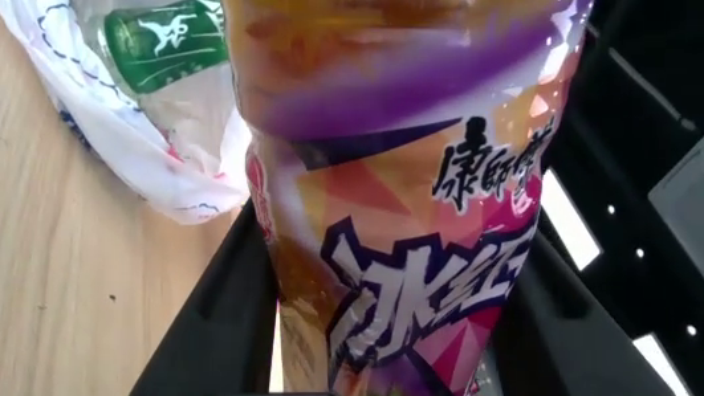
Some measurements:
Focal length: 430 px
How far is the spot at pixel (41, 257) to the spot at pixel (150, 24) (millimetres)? 221
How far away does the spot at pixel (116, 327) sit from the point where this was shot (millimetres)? 282
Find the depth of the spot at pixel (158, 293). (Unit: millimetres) 356
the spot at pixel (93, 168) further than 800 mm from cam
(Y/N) N
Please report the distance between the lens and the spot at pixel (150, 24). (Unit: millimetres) 363
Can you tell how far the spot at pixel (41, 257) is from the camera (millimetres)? 233
